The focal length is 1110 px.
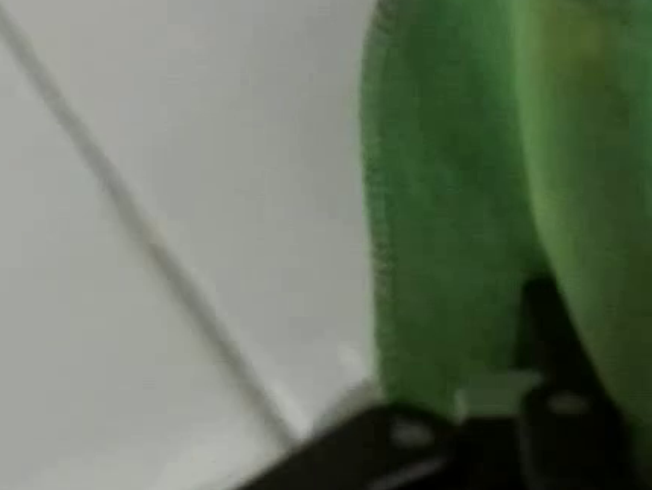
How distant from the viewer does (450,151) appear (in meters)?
0.147

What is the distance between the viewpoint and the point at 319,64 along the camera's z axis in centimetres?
16.3

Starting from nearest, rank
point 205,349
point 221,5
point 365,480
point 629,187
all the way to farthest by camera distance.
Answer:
point 365,480, point 629,187, point 221,5, point 205,349

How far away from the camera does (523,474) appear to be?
11.3 cm

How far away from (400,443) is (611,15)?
54 millimetres

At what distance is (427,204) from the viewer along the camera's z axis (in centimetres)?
15.0

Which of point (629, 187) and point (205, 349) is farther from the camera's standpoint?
point (205, 349)

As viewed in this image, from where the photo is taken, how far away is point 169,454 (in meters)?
0.191

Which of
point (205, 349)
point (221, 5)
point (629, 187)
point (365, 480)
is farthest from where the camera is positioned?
point (205, 349)

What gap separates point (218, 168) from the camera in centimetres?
17.1

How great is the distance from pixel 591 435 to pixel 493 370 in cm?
3.6

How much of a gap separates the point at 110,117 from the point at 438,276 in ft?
0.184

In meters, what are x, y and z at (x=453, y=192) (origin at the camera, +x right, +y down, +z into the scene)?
(0.017, -0.007, 0.149)

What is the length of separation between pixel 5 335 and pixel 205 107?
0.173 ft

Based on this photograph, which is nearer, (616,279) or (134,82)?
(616,279)

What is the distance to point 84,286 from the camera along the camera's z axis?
18.1 centimetres

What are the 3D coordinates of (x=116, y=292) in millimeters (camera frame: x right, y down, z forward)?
(-33, 8, 181)

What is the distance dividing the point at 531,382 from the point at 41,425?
89 millimetres

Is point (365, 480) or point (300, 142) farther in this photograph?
point (300, 142)

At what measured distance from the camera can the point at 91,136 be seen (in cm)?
17.2

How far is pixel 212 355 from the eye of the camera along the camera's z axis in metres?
0.183

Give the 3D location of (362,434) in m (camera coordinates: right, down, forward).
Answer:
(0.004, 0.020, 0.120)
